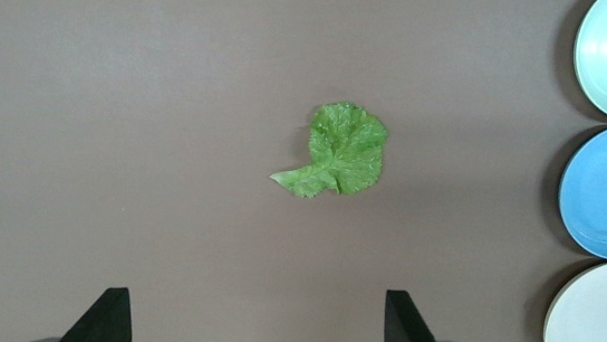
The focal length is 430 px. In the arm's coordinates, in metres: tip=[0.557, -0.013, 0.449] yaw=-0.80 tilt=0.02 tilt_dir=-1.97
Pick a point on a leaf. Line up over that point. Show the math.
Leaf: at (346, 140)
Spot straight below the gripper: (275, 161)
Error right in the image ≈ 0.099 m
Error up in the image ≈ 0.030 m
Image right, in the arm's axes = (cos(yaw), sin(yaw)) = (cos(-0.80), sin(-0.80)) = (0.697, -0.717)
Image up, in the arm's axes = (-sin(yaw), cos(yaw)) = (0.717, 0.697)
Move = error right × image right + error up × image up = 0.099 × (0.697, -0.717) + 0.030 × (0.717, 0.697) = (0.091, -0.050) m
Target = tip + move = (0.557, -0.013) + (0.091, -0.050) = (0.648, -0.063) m
Length of the move = √(0.091² + (-0.050)²) = 0.104 m
Lined up before the move (within 0.02 m)? 0.104 ≥ 0.02, so no
